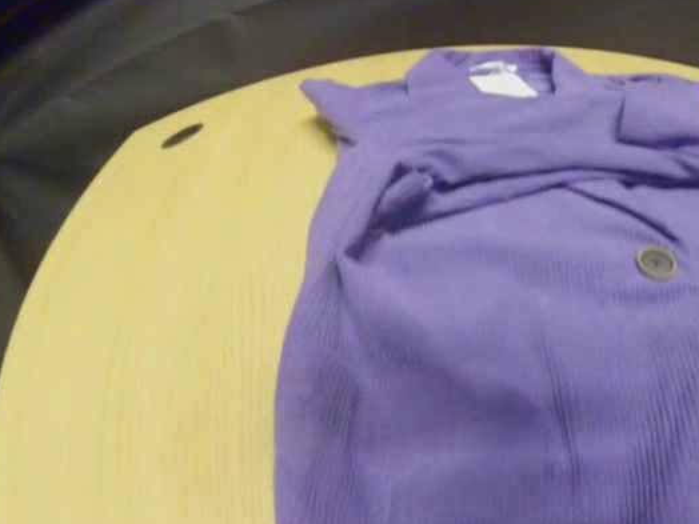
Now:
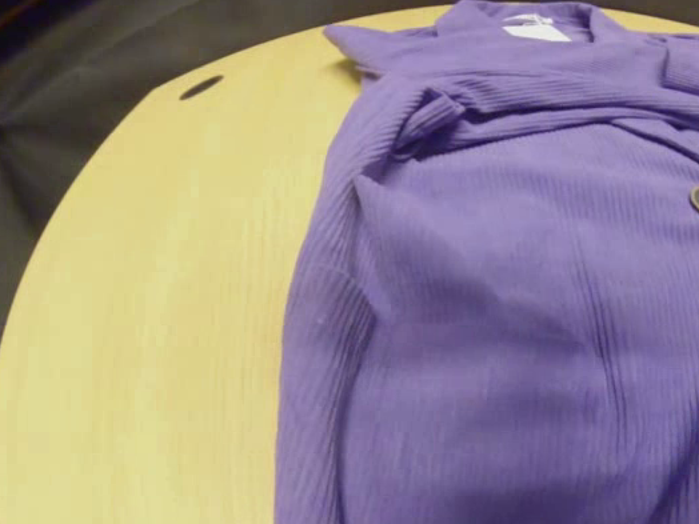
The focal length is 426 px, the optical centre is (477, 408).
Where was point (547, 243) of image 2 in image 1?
[508, 315]
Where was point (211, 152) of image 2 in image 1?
[194, 213]
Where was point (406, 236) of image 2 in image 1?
[384, 313]
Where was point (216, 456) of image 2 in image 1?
[221, 511]
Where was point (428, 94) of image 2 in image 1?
[400, 168]
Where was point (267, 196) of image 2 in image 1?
[252, 264]
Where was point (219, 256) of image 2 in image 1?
[210, 323]
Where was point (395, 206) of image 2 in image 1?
[373, 283]
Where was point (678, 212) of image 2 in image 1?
[625, 276]
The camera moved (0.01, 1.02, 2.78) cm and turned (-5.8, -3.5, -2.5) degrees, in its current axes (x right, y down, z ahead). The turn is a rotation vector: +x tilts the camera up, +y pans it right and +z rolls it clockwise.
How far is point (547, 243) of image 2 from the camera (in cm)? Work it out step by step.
Same point in image 1: (508, 315)
Lens distortion: too large to triangulate
Depth ≈ 17.4 cm
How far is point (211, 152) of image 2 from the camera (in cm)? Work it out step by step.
Same point in image 1: (194, 213)
Lens distortion: too large to triangulate
Depth ≈ 23.8 cm
